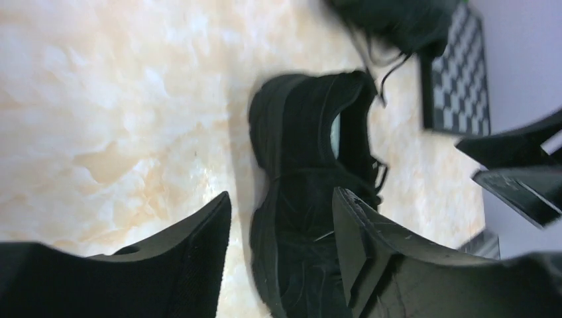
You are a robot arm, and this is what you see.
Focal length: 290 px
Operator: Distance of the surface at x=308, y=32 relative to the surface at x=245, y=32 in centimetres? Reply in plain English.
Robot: The surface at x=308, y=32 lies at a distance from the surface at x=245, y=32 of about 9.5 cm.
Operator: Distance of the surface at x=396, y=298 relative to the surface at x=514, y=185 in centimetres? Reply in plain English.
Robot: The surface at x=396, y=298 lies at a distance from the surface at x=514, y=185 of about 29.0 cm.
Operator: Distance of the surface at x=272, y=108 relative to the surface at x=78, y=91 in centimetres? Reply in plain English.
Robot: The surface at x=272, y=108 lies at a distance from the surface at x=78, y=91 of about 15.2 cm.
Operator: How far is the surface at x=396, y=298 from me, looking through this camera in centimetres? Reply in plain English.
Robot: The depth of the surface at x=396, y=298 is 6.7 cm.
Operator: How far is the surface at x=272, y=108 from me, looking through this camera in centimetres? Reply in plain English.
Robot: Looking through the camera, the surface at x=272, y=108 is about 27.2 cm away.
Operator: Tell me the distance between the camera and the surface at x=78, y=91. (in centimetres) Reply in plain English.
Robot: As far as I can tell, the surface at x=78, y=91 is 20.5 cm from the camera.
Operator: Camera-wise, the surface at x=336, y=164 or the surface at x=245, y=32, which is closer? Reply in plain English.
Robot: Of the surface at x=336, y=164 and the surface at x=245, y=32, the lower depth value goes to the surface at x=336, y=164.
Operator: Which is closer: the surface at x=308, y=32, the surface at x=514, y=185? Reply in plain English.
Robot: Comparing how far the surface at x=308, y=32 and the surface at x=514, y=185 are from the camera, the nearer is the surface at x=514, y=185.
